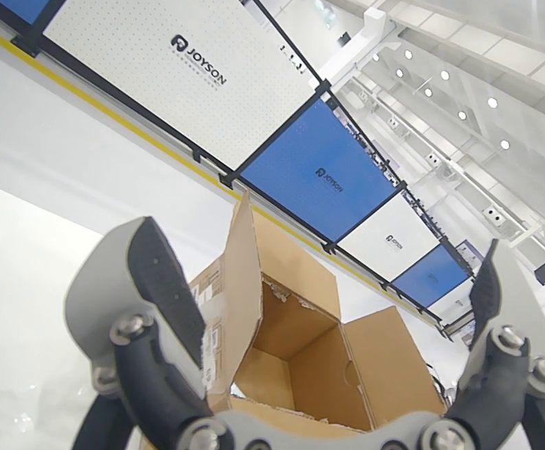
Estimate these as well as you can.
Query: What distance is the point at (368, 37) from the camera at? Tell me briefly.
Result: Relative to the camera, the point at (368, 37) sits at a depth of 7443 mm.
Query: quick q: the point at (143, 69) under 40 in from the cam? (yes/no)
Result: no
